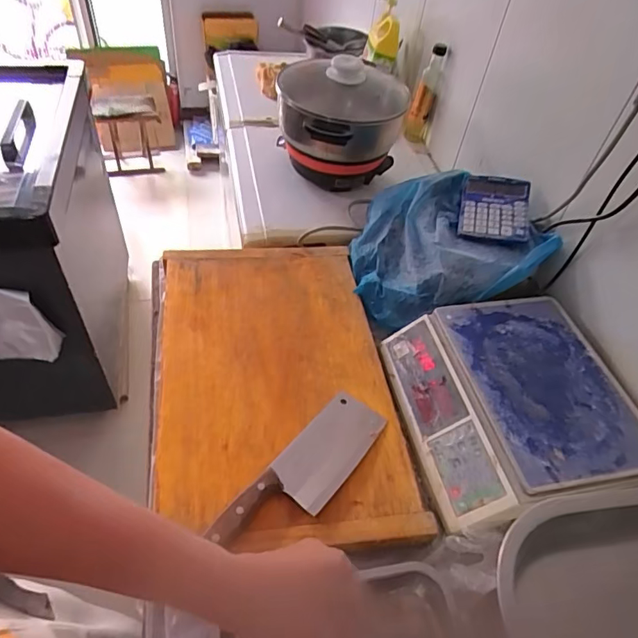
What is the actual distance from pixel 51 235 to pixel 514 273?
3.071 feet

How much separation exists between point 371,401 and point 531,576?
1.582ft

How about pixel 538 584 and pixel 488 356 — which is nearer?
pixel 538 584

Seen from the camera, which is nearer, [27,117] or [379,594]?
[379,594]

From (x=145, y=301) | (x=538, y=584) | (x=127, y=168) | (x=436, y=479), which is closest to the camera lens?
(x=538, y=584)

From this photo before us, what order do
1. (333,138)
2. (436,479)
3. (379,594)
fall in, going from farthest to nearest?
1. (333,138)
2. (436,479)
3. (379,594)

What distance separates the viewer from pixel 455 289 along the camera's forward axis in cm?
82.2

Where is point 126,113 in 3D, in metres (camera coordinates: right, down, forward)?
(-0.986, -1.049, 2.477)

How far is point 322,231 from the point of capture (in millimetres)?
974

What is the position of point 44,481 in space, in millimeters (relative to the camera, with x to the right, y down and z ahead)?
(-187, 111, 318)

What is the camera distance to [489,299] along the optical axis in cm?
83.6

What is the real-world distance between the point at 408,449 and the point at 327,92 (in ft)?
2.673

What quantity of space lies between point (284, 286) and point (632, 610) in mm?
724

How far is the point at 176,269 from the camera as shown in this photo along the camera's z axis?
2.987ft

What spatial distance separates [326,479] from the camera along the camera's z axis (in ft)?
2.050

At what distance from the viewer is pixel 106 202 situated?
2245 mm

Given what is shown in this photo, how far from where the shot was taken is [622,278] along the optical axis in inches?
29.64

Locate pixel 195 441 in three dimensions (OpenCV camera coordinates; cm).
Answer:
(-17.1, 17.0, 65.3)

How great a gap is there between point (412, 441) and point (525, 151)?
37.64 inches

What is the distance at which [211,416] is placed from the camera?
26.94 inches

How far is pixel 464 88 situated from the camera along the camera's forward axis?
125.2cm

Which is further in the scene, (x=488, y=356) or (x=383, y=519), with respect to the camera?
(x=488, y=356)

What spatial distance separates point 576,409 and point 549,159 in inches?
34.08
